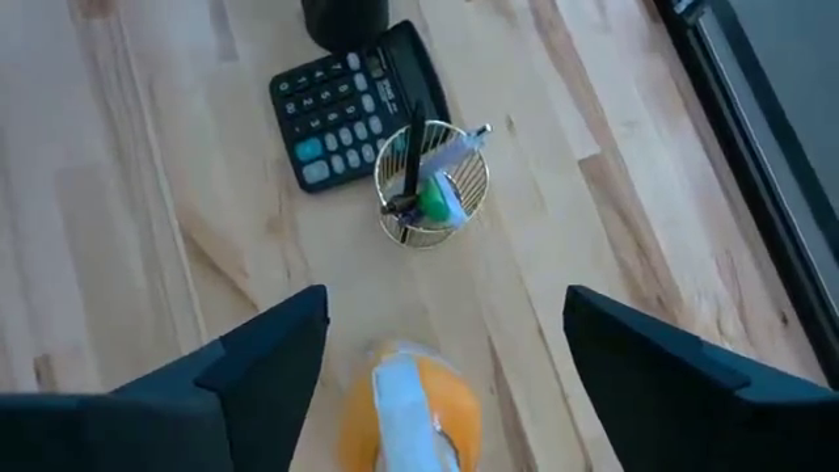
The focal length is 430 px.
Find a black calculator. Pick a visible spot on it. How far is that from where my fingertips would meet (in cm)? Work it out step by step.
Where the fingertips would meet: pixel (458, 309), depth ~ 10.9 cm
Black calculator: pixel (342, 97), depth ~ 38.2 cm
Ahead = object depth - fingertip depth = 38.2 - 10.9 = 27.3 cm
Right of the fingertips ~ -7.7 cm
Down from the fingertips ~ -14.3 cm
Distance = sqrt(ahead**2 + right**2 + down**2) = sqrt(27.3**2 + (-7.7)**2 + (-14.3)**2) = 31.8 cm
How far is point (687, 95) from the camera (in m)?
0.436
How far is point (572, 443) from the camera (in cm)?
36.1
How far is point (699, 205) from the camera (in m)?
0.415
